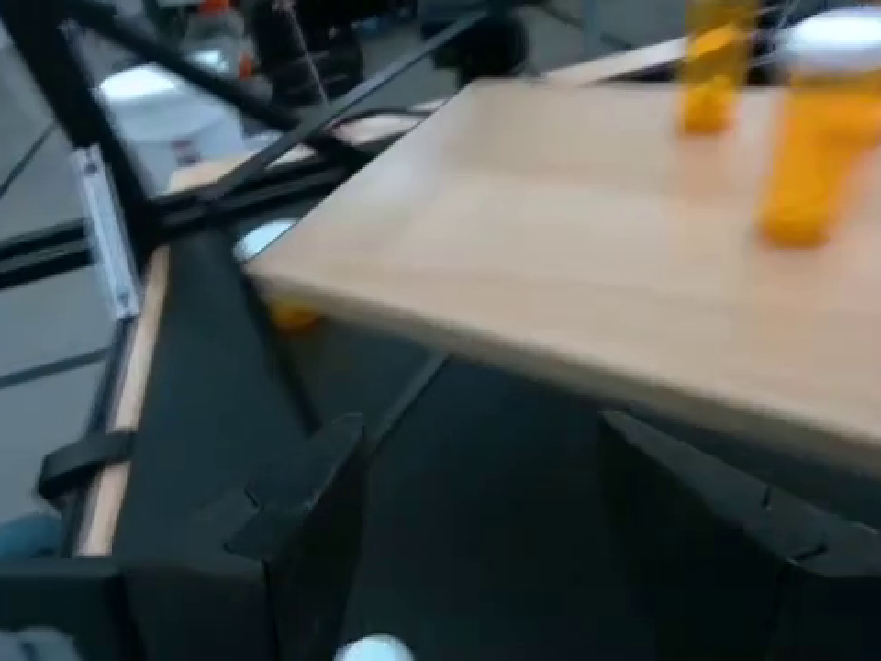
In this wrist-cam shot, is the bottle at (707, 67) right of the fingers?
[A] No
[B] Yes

B

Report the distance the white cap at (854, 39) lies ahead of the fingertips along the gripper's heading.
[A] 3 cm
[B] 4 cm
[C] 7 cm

C

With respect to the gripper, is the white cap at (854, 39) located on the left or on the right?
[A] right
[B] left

A

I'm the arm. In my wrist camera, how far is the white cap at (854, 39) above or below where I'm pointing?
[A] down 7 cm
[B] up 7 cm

B

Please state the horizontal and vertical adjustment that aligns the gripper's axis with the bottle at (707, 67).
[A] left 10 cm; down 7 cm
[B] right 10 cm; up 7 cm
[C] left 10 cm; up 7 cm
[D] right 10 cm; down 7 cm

B

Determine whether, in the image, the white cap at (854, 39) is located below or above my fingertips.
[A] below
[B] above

B

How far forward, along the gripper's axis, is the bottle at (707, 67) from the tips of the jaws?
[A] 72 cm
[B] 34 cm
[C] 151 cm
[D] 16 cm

D

